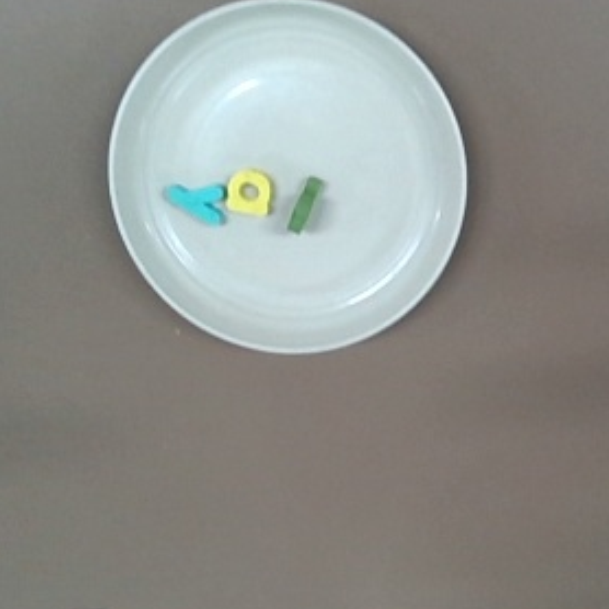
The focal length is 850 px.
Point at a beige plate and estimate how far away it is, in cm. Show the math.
Location: (373, 86)
Endpoints: (108, 175), (467, 175)
Size in pixels = 467 - 108 = 359 px
True size: about 19.9 cm
Distance from the camera = focal length * true size / size in pixels = 850 * 19.9 / 359 = 47.1 cm
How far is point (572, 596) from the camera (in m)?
0.598
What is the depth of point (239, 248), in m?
0.502
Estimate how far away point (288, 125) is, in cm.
48.3
